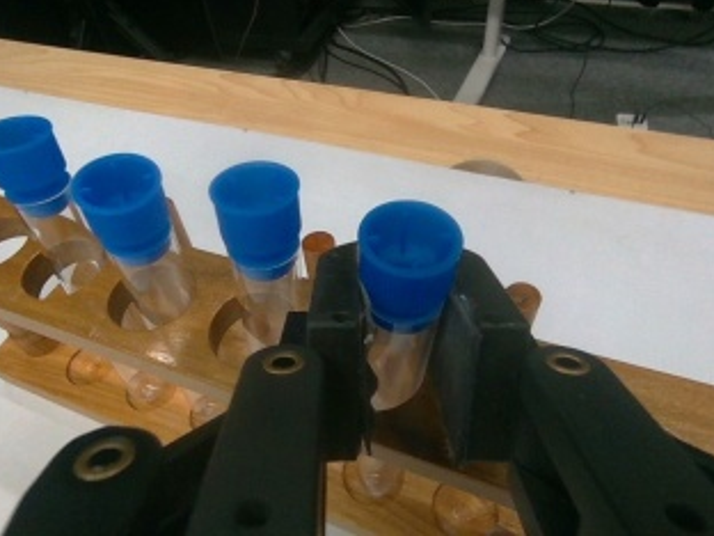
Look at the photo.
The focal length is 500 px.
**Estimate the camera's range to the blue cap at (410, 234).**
The camera is 70mm from the blue cap at (410, 234).

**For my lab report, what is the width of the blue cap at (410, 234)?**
13mm wide.

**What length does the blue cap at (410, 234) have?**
It measures roughly 19mm.

